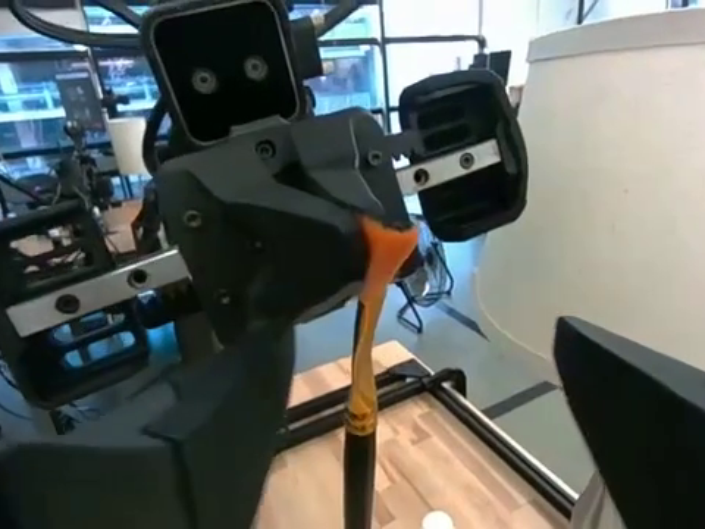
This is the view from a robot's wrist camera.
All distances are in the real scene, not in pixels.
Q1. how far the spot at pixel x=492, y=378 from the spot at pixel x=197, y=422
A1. About 240 centimetres apart.

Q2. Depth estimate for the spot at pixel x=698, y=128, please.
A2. It's 21 centimetres away.

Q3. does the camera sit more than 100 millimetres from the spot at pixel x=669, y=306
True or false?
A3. True

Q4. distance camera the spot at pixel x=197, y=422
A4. Maybe 6 centimetres.

